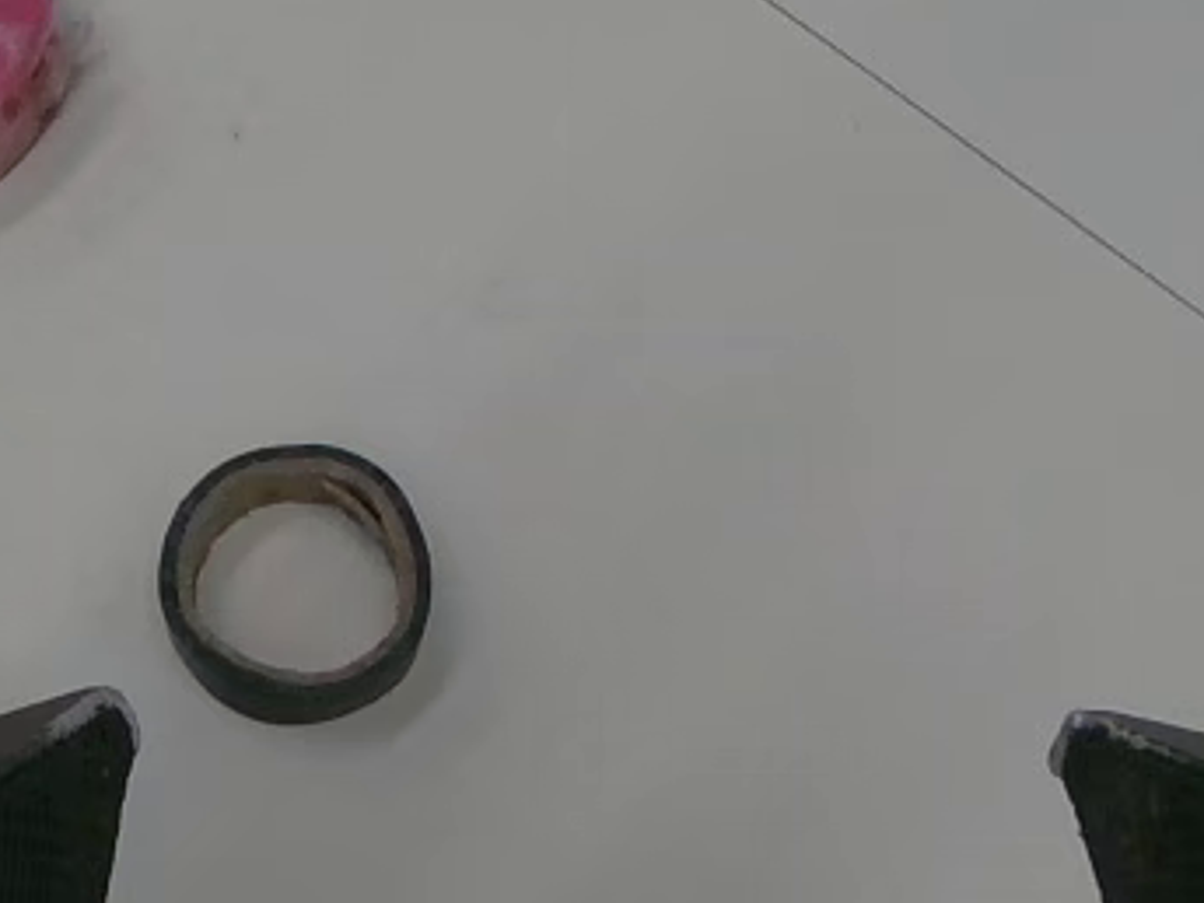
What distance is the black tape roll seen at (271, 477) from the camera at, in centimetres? roughly 21.3 centimeters
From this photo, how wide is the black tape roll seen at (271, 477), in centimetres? roughly 3.9 centimeters
